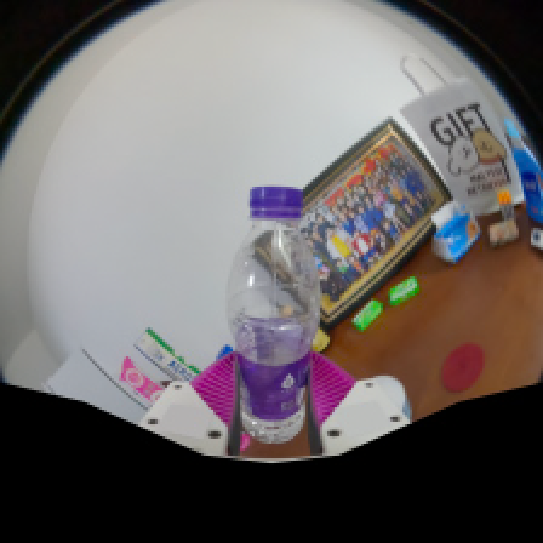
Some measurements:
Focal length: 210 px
(1) Which is farther from the spot the photo was taken from, the counter @ (413, 340) or the framed group photograph @ (376, 219)? Answer in a sentence.
Solution: Comparing how far the counter @ (413, 340) and the framed group photograph @ (376, 219) are from the camera, the farther is the framed group photograph.
(2) Give me the depth of the spot at (347, 170). Round it. Answer in a sentence.
Solution: From the viewpoint of this photo, the spot at (347, 170) is 51 centimeters away.
(3) Is the spot at (321, 202) more distant from the camera than 100 centimeters?
Solution: Nope.
(4) Quick check: how far is the counter @ (413, 340) from the spot at (321, 202)? Round it. Answer in a sentence.
Solution: A string stretched from the counter @ (413, 340) to the spot at (321, 202) would measure 41 centimeters.
